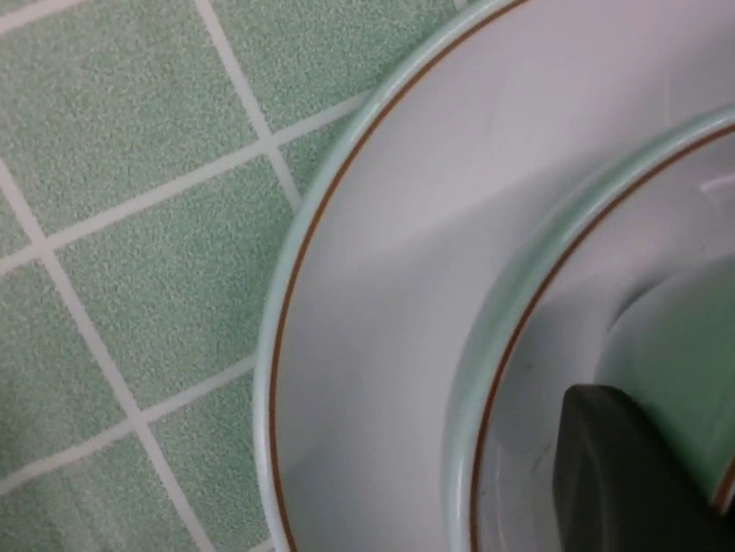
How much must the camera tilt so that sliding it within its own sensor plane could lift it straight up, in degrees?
70
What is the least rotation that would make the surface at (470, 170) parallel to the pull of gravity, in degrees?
82
